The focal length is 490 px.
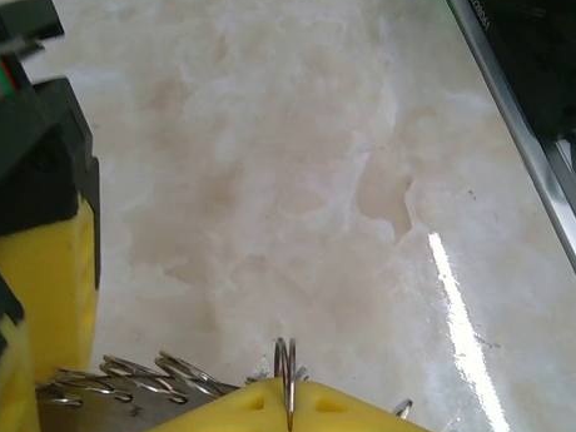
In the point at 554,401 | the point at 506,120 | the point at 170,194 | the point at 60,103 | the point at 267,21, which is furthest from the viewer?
the point at 267,21

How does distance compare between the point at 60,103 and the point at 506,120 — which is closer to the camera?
the point at 60,103

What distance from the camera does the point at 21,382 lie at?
0.078 meters

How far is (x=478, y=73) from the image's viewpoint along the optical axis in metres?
0.271

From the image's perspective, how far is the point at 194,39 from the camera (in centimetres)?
28.4

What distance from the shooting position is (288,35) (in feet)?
0.934

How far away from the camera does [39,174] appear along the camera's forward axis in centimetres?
10.2

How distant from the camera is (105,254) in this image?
22.3 centimetres

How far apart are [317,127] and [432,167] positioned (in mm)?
61

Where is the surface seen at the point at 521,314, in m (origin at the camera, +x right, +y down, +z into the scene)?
(0.100, 0.043, 0.210)

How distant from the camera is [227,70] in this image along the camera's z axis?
0.273 m

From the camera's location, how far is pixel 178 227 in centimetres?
22.9

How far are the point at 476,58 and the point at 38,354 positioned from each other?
0.856 feet

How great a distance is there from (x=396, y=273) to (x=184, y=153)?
0.119 meters

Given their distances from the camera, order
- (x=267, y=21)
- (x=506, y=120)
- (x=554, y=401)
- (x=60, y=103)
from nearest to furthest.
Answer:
(x=60, y=103)
(x=554, y=401)
(x=506, y=120)
(x=267, y=21)

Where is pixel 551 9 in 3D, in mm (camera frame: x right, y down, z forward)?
(144, -113, 270)

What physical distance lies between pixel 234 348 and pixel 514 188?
0.152 metres

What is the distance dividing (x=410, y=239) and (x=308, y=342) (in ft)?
0.219

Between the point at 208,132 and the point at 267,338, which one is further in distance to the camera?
the point at 208,132

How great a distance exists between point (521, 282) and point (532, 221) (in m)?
0.033

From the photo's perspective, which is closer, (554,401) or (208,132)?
(554,401)

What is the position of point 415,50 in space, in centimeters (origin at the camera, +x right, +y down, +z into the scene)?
(7.2, -9.3, 27.9)

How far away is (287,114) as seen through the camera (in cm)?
25.9
